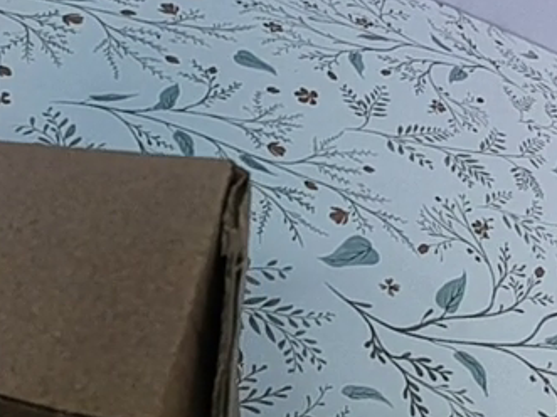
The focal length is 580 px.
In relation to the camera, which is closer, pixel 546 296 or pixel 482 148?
pixel 546 296

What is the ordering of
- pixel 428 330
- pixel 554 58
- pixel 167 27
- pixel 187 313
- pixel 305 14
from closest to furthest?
pixel 187 313 < pixel 428 330 < pixel 167 27 < pixel 305 14 < pixel 554 58

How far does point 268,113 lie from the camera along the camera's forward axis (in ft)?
1.167

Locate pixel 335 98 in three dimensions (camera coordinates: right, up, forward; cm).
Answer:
(4.0, 7.4, 38.6)

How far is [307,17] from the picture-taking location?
1.473 ft

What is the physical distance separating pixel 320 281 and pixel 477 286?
9.6 centimetres

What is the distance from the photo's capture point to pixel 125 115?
1.057ft

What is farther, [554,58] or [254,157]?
[554,58]

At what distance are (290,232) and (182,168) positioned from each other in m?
0.218

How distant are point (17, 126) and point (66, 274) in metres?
0.264

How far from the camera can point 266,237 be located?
0.965 ft

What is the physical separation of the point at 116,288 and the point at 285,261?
22.7 cm

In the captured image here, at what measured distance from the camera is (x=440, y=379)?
0.268m

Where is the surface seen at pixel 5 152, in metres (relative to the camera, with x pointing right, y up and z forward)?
(-0.043, 0.009, 0.084)

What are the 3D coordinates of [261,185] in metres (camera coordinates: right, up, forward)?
(-0.009, 0.012, 0.315)

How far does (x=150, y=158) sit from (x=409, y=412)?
21.1 centimetres

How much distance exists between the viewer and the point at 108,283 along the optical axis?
2.51 inches

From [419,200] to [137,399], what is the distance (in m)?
0.311

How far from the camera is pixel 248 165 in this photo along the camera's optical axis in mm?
323

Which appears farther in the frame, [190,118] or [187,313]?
[190,118]

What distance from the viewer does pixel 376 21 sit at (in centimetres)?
47.6

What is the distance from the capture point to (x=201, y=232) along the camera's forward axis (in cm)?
7.3

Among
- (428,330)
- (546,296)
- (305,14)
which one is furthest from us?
(305,14)
